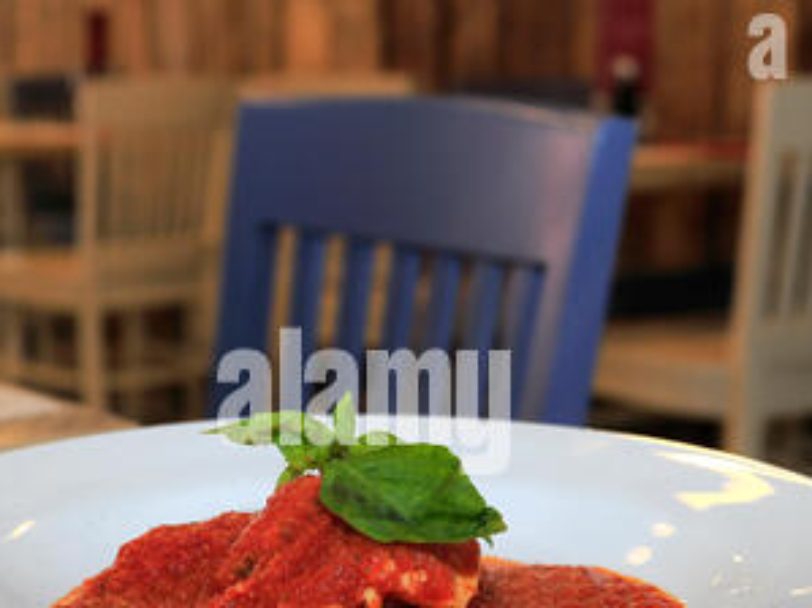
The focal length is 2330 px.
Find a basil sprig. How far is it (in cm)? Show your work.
Location: (376, 476)
Endpoints: (213, 430), (503, 530)
Span in the image = sqrt((503 - 213)^2 + (530 - 430)^2) = 307 px
Real span ≈ 7.6 cm
Distance from the camera = focal length * real span / span in the image = 2330 * 7.6 / 307 = 57.7 cm
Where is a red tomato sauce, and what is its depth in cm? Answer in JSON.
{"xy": [395, 587], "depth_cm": 56.8}
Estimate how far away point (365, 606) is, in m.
0.57
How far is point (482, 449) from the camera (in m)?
0.73
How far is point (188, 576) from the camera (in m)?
0.63
